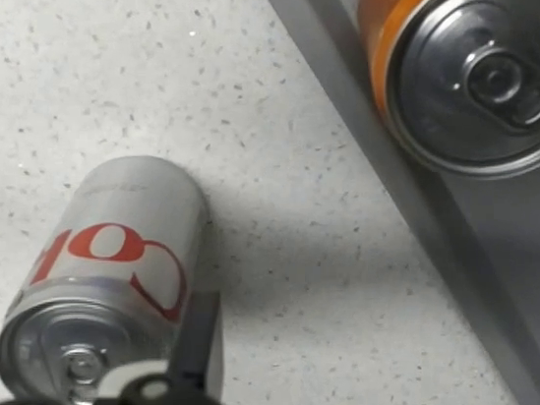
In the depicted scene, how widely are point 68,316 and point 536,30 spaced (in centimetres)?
15.1

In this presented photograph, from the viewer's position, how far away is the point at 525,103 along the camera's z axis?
0.18 meters

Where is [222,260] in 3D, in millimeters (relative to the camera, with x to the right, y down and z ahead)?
(-21, 27, 327)

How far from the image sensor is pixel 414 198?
11.37 inches

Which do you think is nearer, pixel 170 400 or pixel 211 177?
pixel 170 400

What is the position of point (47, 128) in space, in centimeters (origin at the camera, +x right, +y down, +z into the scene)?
(-9.2, -3.0, 29.9)

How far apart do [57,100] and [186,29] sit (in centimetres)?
6.1

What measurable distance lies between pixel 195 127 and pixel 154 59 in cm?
3.2

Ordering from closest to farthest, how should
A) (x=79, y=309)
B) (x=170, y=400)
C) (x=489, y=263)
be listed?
(x=170, y=400) < (x=79, y=309) < (x=489, y=263)

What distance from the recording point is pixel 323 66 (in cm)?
26.5

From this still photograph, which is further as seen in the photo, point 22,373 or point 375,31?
point 22,373

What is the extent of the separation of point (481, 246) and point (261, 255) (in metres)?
0.10

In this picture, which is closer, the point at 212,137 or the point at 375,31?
the point at 375,31

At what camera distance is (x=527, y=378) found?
1.091 feet

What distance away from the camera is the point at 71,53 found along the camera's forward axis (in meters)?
0.28

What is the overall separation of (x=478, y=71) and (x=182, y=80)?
14.3cm

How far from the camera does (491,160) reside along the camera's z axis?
18.5cm

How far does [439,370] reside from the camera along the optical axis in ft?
1.16

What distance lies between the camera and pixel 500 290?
0.32 metres

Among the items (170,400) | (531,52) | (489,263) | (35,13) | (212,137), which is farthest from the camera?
(489,263)

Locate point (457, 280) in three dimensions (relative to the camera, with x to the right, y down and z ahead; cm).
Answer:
(8.1, 3.4, 30.6)

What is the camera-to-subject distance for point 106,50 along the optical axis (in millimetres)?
283
